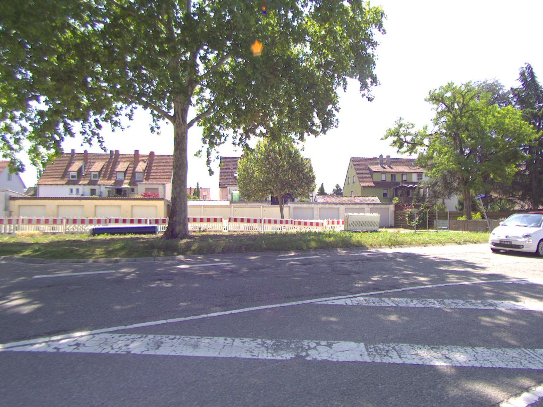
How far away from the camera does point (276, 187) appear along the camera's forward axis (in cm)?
2733

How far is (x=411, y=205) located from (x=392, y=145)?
7441 millimetres

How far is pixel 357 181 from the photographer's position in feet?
191

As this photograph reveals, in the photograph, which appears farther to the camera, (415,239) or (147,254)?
(415,239)

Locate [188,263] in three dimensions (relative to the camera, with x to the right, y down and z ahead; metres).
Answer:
(-2.14, 1.48, 8.64)

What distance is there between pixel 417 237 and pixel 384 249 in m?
3.48

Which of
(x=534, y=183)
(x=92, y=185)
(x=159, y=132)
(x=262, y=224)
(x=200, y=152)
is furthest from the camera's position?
(x=92, y=185)

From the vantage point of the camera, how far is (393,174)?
193 feet

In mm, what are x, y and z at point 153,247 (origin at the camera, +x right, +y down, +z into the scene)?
(-3693, 1317, 10513)

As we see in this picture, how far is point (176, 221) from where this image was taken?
14369 mm

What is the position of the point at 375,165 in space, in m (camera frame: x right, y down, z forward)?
(18.70, -6.52, 59.76)

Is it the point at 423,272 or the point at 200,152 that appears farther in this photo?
the point at 200,152

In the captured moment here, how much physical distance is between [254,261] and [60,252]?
5.99 m

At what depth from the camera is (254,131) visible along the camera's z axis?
17.4 metres

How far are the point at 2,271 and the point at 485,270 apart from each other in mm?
11200

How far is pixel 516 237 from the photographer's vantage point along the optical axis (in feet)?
40.2

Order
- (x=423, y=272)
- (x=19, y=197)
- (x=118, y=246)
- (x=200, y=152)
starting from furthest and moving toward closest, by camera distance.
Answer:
(x=19, y=197)
(x=200, y=152)
(x=118, y=246)
(x=423, y=272)

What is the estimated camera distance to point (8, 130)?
14.8 metres

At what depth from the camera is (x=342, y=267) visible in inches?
326

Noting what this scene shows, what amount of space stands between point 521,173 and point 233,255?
139 ft

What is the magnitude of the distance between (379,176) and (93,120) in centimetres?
5122

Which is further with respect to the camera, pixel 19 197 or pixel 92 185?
pixel 92 185

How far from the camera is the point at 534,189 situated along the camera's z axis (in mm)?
38894
